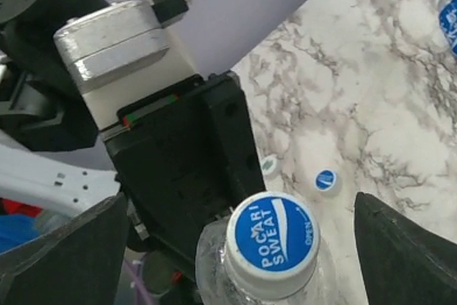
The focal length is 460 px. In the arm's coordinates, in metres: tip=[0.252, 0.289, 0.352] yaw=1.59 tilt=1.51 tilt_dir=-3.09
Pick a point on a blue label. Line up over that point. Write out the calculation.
Blue label: at (272, 227)
Spot straight below the gripper: (239, 203)
Error right in the image ≈ 0.011 m
Error up in the image ≈ -0.011 m
Image right, in the arm's axes = (cos(yaw), sin(yaw)) = (cos(1.59), sin(1.59)) = (-0.019, 1.000)
Image up, in the arm's axes = (-sin(yaw), cos(yaw)) = (-1.000, -0.019)
Move = error right · image right + error up · image up = 0.011 · (-0.019, 1.000) + (-0.011) · (-1.000, -0.019) = (0.011, 0.011) m
Goal = tip + move = (0.252, 0.289) + (0.011, 0.011) = (0.263, 0.300) m
Length of the move = √(0.011² + 0.011²) = 0.016 m
Lined up already (within 0.02 m)? 0.016 < 0.02, so yes
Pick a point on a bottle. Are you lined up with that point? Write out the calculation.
Bottle: at (265, 268)
Spot straight below the gripper: (239, 203)
Error right in the image ≈ 0.008 m
Error up in the image ≈ -0.022 m
Image right, in the arm's axes = (cos(yaw), sin(yaw)) = (cos(1.59), sin(1.59)) = (-0.019, 1.000)
Image up, in the arm's axes = (-sin(yaw), cos(yaw)) = (-1.000, -0.019)
Move = error right · image right + error up · image up = 0.008 · (-0.019, 1.000) + (-0.022) · (-1.000, -0.019) = (0.022, 0.008) m
Goal = tip + move = (0.252, 0.289) + (0.022, 0.008) = (0.274, 0.297) m
Length of the move = √(0.022² + 0.008²) = 0.023 m
Lined up (within 0.02 m)? 0.023 ≥ 0.02, so no
